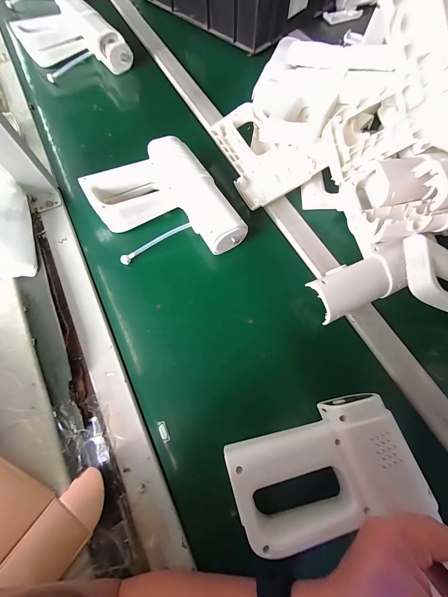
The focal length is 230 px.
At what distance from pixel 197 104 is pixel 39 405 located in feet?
2.02

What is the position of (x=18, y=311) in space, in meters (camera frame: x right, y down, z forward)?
(-0.283, 0.018, 0.322)

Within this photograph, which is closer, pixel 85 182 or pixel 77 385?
pixel 77 385

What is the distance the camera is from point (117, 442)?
272 mm

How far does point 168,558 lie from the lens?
23.4cm

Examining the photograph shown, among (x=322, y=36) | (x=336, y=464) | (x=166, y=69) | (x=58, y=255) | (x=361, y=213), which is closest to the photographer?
(x=336, y=464)

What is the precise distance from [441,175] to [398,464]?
13.34 inches

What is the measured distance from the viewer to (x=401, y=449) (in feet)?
0.74

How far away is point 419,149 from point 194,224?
349 millimetres

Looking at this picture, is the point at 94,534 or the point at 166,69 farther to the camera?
the point at 166,69

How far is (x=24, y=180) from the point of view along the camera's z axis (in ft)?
1.17

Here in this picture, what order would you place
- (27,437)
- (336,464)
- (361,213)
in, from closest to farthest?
(336,464) → (27,437) → (361,213)

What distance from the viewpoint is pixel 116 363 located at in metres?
0.30

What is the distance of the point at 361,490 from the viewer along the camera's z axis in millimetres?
224

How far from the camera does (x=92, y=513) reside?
237 millimetres

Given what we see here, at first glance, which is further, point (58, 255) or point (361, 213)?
point (58, 255)

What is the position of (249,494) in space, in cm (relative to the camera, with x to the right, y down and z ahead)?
(2.4, 18.2, 21.6)

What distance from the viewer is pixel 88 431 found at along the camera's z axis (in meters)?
0.28

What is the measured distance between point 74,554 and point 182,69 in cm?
83.5

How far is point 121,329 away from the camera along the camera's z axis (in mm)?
327

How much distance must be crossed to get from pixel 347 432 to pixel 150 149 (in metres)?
0.47

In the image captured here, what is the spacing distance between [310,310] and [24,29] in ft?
2.73

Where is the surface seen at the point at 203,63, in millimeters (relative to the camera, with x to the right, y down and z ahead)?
(-59, -687, 680)
